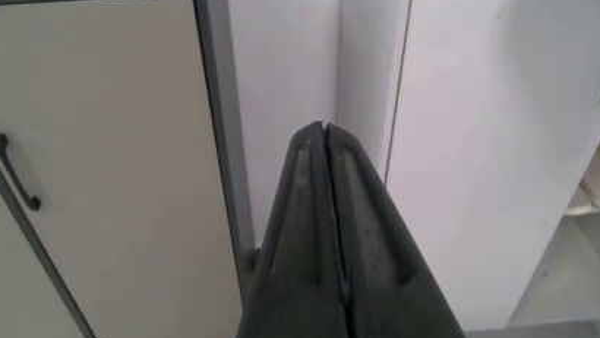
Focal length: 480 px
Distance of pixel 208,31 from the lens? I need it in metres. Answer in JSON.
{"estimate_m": 0.441}
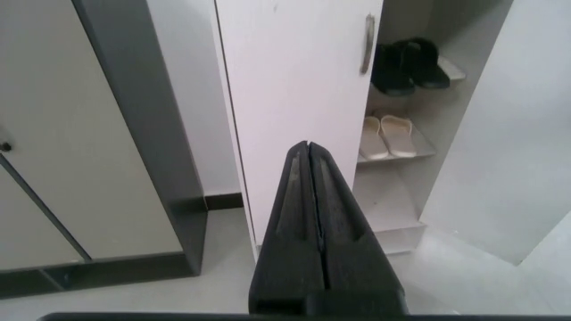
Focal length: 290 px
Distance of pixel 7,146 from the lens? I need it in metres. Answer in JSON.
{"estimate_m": 0.532}
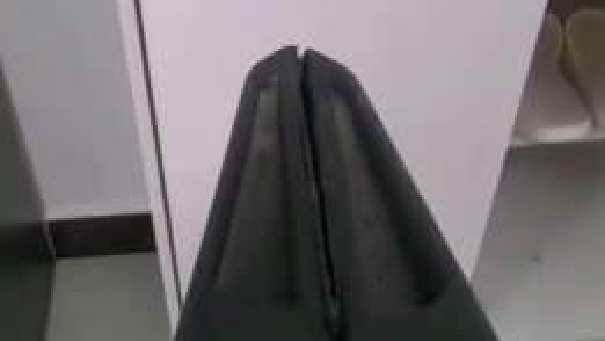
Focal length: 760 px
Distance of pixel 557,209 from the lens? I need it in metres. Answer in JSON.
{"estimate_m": 0.867}
